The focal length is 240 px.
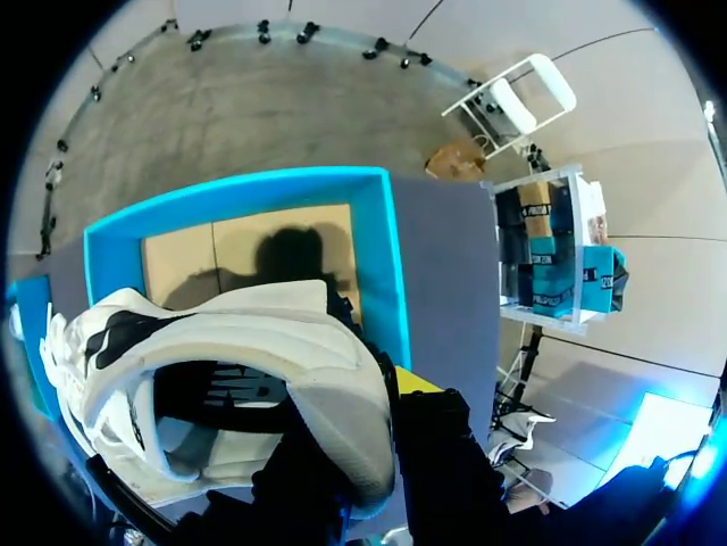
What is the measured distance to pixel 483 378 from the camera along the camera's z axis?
19.69 inches

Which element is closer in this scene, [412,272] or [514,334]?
[412,272]

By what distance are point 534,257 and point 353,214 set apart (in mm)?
1162

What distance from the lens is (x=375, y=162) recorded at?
1142 millimetres

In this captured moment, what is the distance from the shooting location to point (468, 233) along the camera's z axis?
0.449 m

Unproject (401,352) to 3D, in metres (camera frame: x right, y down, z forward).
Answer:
(0.024, 0.079, 0.253)

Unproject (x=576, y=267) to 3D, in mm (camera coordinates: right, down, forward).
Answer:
(901, -55, 820)

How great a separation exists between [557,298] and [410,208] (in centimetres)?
109.5

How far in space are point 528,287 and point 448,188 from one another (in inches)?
42.73

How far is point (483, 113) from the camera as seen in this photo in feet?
4.720

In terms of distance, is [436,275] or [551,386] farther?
[551,386]

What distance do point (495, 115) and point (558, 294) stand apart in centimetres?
155.0

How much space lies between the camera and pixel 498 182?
60.53 inches

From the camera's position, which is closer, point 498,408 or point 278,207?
point 278,207

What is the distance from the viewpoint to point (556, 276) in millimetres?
999

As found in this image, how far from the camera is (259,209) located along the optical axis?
0.283 meters

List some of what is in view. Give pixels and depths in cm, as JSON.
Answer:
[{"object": "white shoe", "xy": [227, 341], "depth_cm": 6.9}]

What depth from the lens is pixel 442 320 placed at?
0.438 m
